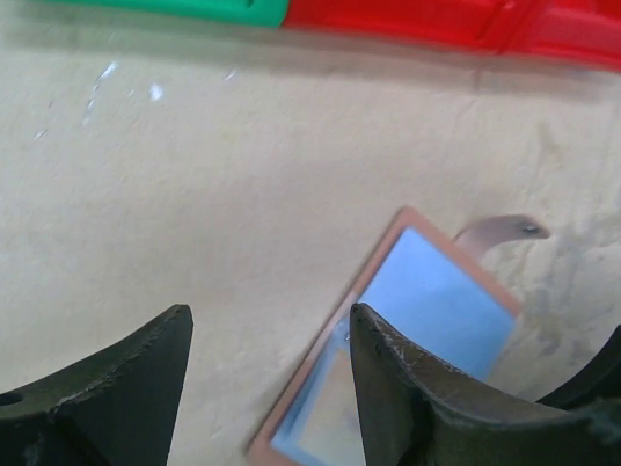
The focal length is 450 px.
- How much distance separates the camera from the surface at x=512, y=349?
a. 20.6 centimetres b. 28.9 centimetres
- b
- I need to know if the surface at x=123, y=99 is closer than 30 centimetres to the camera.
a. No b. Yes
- b
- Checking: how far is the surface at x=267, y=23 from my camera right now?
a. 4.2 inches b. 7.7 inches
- b
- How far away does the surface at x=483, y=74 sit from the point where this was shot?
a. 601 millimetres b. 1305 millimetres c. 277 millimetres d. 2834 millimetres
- c
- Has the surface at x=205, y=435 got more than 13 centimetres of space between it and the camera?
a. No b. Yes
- b
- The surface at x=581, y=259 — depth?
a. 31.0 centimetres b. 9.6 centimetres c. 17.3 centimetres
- a
